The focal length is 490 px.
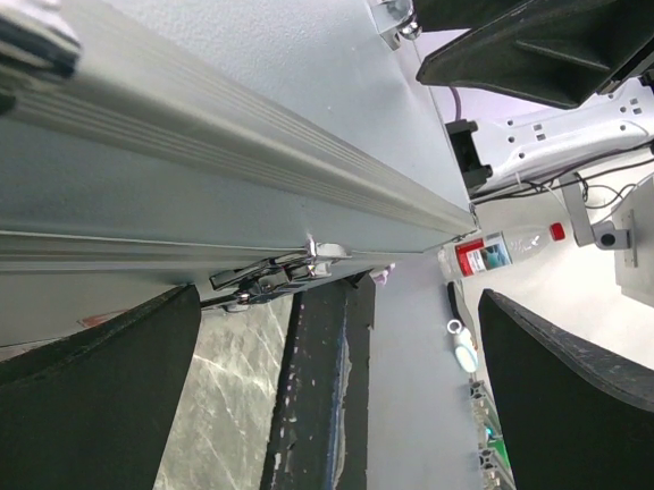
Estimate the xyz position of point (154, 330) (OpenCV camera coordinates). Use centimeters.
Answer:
(-4.1, 2.0, 11.9)

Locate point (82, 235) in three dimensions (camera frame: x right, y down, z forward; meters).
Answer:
(-0.046, -0.002, 0.096)

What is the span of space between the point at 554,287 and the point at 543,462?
4.676ft

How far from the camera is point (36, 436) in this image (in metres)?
0.077

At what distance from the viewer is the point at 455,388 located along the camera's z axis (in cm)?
74.1

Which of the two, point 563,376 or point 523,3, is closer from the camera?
point 563,376

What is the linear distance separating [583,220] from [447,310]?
29.0 centimetres

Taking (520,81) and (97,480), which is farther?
(520,81)

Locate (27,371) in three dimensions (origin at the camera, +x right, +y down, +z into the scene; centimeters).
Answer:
(-5.0, 2.1, 8.5)

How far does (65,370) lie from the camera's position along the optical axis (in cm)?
8.5

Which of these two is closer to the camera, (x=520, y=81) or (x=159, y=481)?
(x=520, y=81)

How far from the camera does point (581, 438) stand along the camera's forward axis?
80mm

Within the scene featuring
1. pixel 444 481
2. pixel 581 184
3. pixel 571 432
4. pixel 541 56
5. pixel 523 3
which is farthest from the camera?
pixel 581 184

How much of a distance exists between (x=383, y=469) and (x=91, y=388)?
15.30 inches

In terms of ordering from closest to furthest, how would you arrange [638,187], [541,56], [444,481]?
[541,56], [444,481], [638,187]

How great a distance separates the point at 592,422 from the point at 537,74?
171 millimetres

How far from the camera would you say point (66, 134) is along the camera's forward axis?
0.214ft

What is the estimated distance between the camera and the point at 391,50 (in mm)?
196

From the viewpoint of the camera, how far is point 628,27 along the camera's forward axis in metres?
0.185

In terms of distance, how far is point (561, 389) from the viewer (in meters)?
0.088

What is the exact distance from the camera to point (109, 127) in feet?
0.218

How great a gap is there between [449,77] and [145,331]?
0.145 meters

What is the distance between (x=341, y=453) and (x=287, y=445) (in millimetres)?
63
